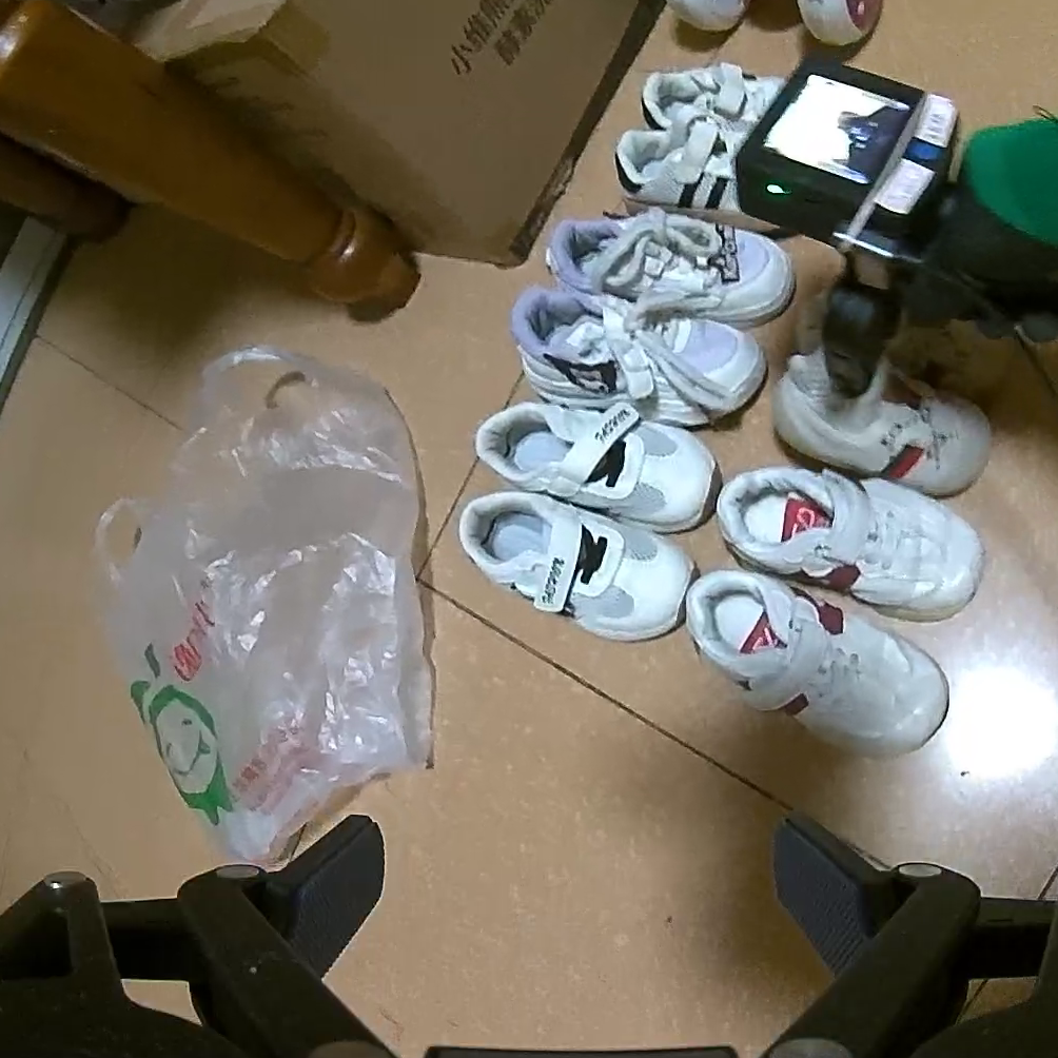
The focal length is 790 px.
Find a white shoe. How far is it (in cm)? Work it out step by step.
Location: (805, 658)
Opposite edges: (789, 714), (838, 607)
Size in the image = √((838 - 789)² + (714 - 607)²) = 118 px
Actual size ≈ 6.6 cm
Distance from the camera = focal length · actual size / size in the image = 790 · 6.6 / 118 = 44.2 cm
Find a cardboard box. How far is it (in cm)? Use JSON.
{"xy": [448, 73], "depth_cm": 42.5}
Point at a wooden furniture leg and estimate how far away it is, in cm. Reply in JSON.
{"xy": [184, 144], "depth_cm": 38.7}
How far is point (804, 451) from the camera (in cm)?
44.6
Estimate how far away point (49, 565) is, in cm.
86.4
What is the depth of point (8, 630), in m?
0.907
